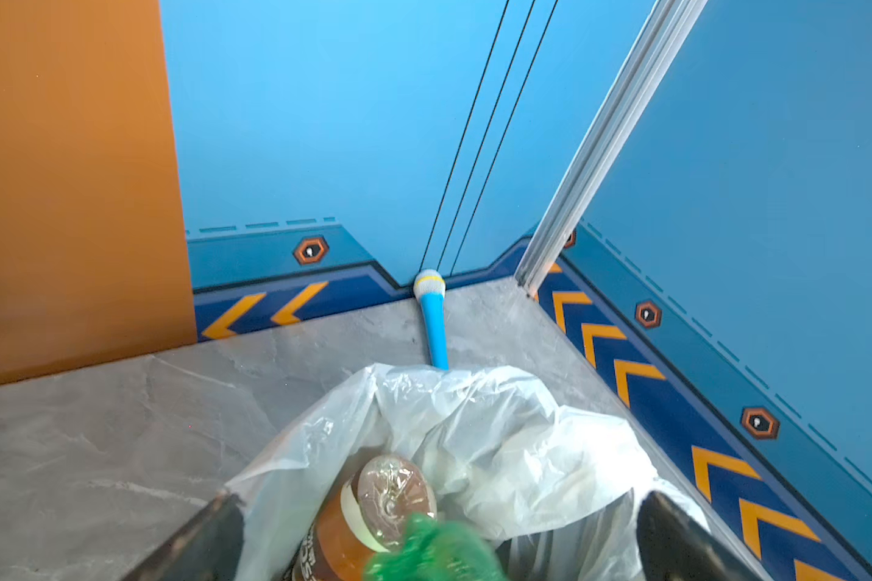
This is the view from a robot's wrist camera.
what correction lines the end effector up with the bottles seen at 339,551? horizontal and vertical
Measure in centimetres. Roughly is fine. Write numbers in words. Six centimetres to the left; fourteen centimetres down.
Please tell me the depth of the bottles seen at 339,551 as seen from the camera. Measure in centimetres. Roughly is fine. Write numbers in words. Twenty-three centimetres.
